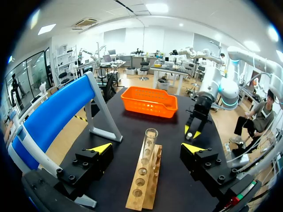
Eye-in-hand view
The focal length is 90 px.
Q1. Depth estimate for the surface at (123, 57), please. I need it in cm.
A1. about 463.6 cm

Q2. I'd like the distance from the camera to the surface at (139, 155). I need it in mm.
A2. about 316 mm

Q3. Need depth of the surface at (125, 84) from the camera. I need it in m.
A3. about 2.787 m

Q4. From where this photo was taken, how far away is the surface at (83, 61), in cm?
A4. about 357.2 cm

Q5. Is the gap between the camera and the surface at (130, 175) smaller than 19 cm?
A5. no

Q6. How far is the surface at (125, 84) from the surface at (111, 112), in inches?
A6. about 97.3 in

